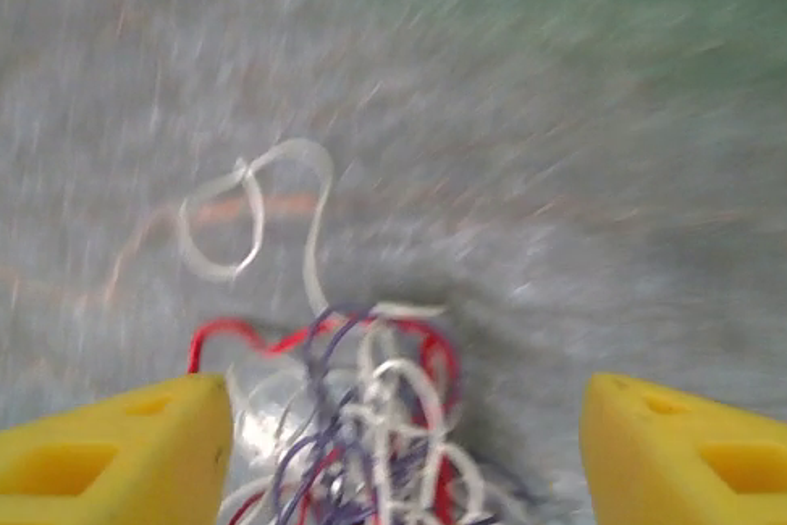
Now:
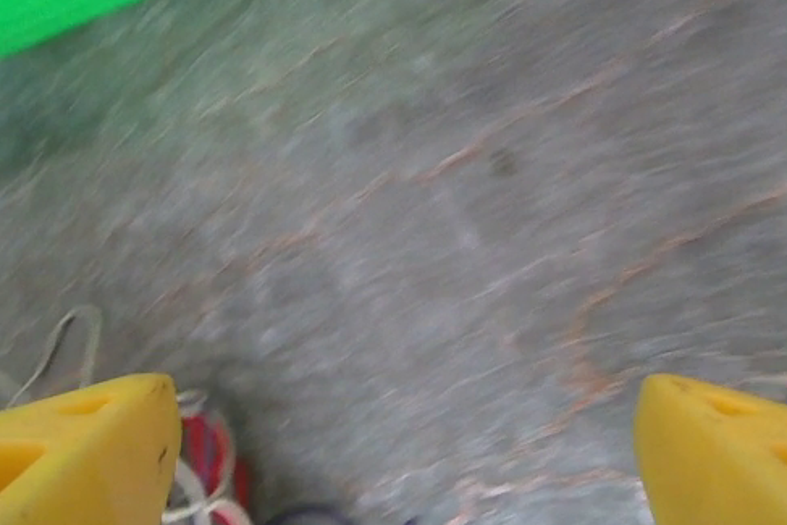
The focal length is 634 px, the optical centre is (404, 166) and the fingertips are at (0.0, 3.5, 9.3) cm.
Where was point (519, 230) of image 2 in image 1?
out of view
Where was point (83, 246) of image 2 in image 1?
[339, 86]
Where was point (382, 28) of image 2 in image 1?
out of view
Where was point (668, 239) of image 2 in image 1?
out of view
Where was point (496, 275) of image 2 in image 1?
out of view
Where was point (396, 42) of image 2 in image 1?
out of view
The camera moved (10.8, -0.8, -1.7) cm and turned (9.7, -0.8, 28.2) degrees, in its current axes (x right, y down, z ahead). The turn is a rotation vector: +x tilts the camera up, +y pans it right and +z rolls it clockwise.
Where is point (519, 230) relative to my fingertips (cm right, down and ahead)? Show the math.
Same point in image 1: out of view, so can't triangulate
Depth by eye ≈ 17.5 cm
Right of the camera = (x - centre x) * depth / focal length = (519 - 404) * 17.5 / 634 = 3.2 cm
Down from the camera = (y - centre y) * depth / focal length = (230 - 166) * 17.5 / 634 = 1.8 cm
Offset = (right, down, depth) - fingertips = (3.2, 1.8, 17.5) - (0.0, 3.5, 9.3) = (3.2, -1.7, 8.2) cm
Is that point where the fingertips would close? no
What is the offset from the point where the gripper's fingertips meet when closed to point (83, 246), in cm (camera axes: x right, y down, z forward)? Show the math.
Same point in image 1: (339, 86)
Lens distortion: small
Without the rotation = (339, 86) rotated by (-9.7, 0.8, -28.2) degrees = (344, 227)
Parallax in x = 344 - 83 = 261 px
Pixels from centre = 344 - 404 = -60 px
Depth = (focal length * move right - pixels from centre * move ahead) / parallax = (634 * 10.8 - (-60) * (-1.7)) / 261 = (6847.2 - 102) / 261 = 6745.2 / 261 = 25.8 cm
Right of the camera = (x - centre x) * depth / focal length = (83 - 404) * 25.8 / 634 = -13.1 cm
Down from the camera = (y - centre y) * depth / focal length = (246 - 166) * 25.8 / 634 = 3.3 cm
Offset = (right, down, depth) - fingertips = (-13.1, 3.3, 25.8) - (0.0, 3.5, 9.3) = (-13.1, -0.2, 16.5) cm
Is that point where the fingertips would close? no
